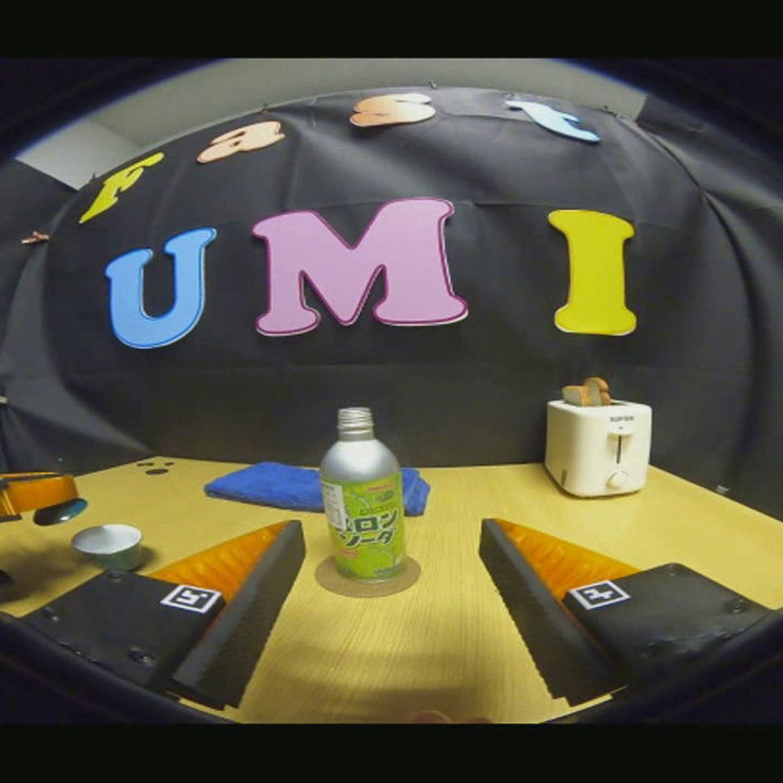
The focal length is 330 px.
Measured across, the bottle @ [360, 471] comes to 5.9 cm.
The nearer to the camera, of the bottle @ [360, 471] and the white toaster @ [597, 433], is the bottle.
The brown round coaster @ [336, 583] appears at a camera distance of 26.1 cm.
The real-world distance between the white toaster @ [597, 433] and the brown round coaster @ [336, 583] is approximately 37.5 cm.
